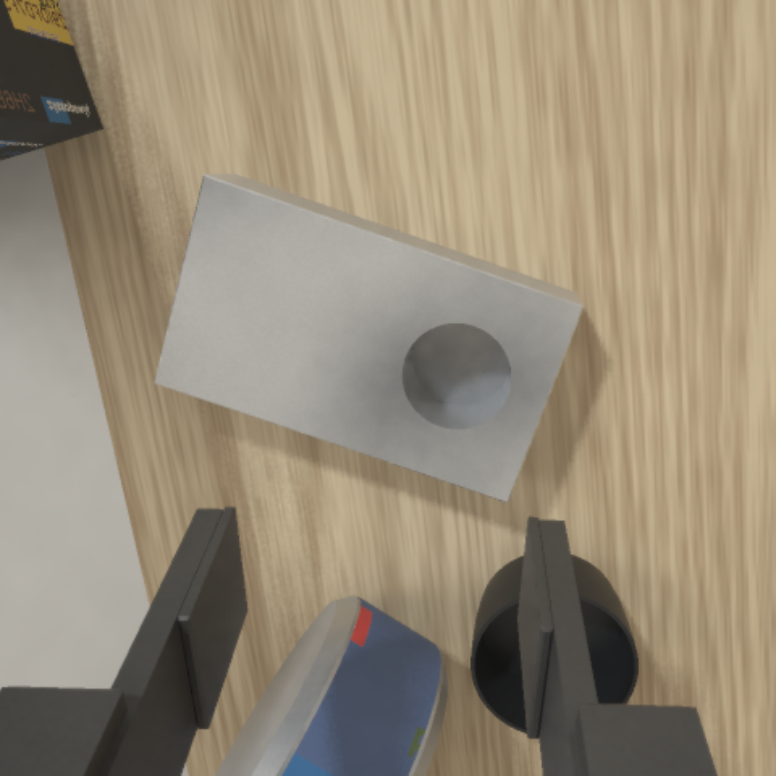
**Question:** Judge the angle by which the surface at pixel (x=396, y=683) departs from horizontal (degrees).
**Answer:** 76 degrees

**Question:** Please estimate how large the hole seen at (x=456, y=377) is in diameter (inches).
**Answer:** 1 in

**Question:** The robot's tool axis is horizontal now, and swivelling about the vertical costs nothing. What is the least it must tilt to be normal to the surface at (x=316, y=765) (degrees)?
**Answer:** 46 degrees

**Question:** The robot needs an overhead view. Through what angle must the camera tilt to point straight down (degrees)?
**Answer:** 17 degrees

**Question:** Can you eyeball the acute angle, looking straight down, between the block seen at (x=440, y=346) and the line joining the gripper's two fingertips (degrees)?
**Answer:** 16 degrees

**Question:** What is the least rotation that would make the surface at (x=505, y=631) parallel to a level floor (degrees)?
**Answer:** 0 degrees

